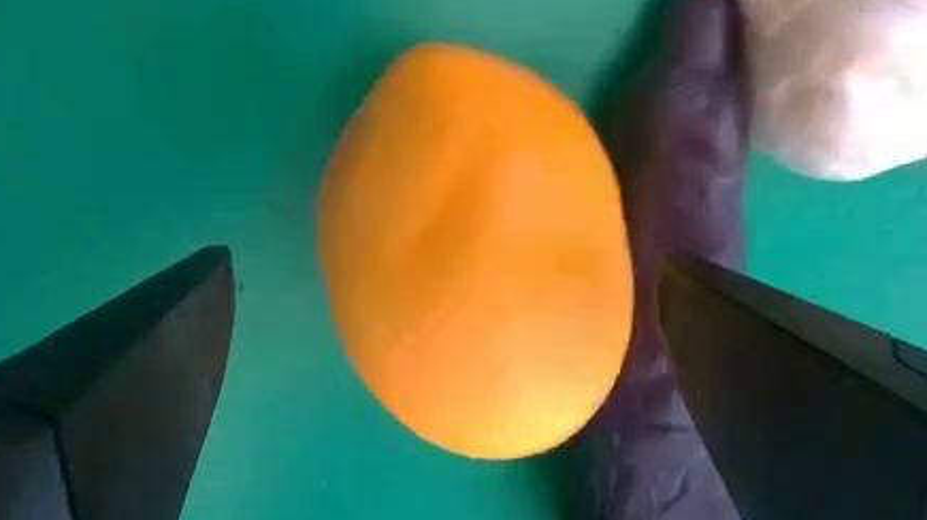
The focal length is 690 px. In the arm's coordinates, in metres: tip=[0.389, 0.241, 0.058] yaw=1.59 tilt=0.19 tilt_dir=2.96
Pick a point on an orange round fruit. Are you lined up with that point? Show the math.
Orange round fruit: pixel (478, 246)
Going straight down, the gripper lands at: (452, 279)
Offset right in the picture ≈ 0.003 m
Offset up in the picture ≈ 0.007 m
Picture right, in the arm's axes = (cos(yaw), sin(yaw)) = (cos(1.59), sin(1.59)) = (-0.019, 1.000)
Picture up, in the arm's axes = (-sin(yaw), cos(yaw)) = (-1.000, -0.019)
Move = offset right · picture right + offset up · picture up = 0.003 · (-0.019, 1.000) + 0.007 · (-1.000, -0.019) = (-0.007, 0.003) m
New position = tip + move = (0.389, 0.241) + (-0.007, 0.003) = (0.382, 0.244) m
Distance to move = √((-0.007)² + 0.003²) = 0.008 m
Lined up (within 0.02 m)? 0.008 < 0.02, so yes
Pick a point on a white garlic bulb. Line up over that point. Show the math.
White garlic bulb: pixel (862, 33)
Going straight down, the gripper lands at: (452, 279)
Offset right in the picture ≈ 0.075 m
Offset up in the picture ≈ 0.040 m
Picture right, in the arm's axes = (cos(yaw), sin(yaw)) = (cos(1.59), sin(1.59)) = (-0.019, 1.000)
Picture up, in the arm's axes = (-sin(yaw), cos(yaw)) = (-1.000, -0.019)
Move = offset right · picture right + offset up · picture up = 0.075 · (-0.019, 1.000) + 0.040 · (-1.000, -0.019) = (-0.041, 0.074) m
New position = tip + move = (0.389, 0.241) + (-0.041, 0.074) = (0.348, 0.315) m
Distance to move = √((-0.041)² + 0.074²) = 0.085 m
Lined up before the move (within 0.02 m)? 0.085 ≥ 0.02, so no
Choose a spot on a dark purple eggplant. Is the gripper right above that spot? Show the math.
Dark purple eggplant: pixel (680, 203)
Going straight down, the gripper lands at: (452, 279)
Offset right in the picture ≈ 0.051 m
Offset up in the picture ≈ 0.005 m
Picture right, in the arm's axes = (cos(yaw), sin(yaw)) = (cos(1.59), sin(1.59)) = (-0.019, 1.000)
Picture up, in the arm's axes = (-sin(yaw), cos(yaw)) = (-1.000, -0.019)
Move = offset right · picture right + offset up · picture up = 0.051 · (-0.019, 1.000) + 0.005 · (-1.000, -0.019) = (-0.006, 0.051) m
New position = tip + move = (0.389, 0.241) + (-0.006, 0.051) = (0.383, 0.292) m
Distance to move = √((-0.006)² + 0.051²) = 0.051 m
Lined up (within 0.02 m)? 0.051 ≥ 0.02, so no
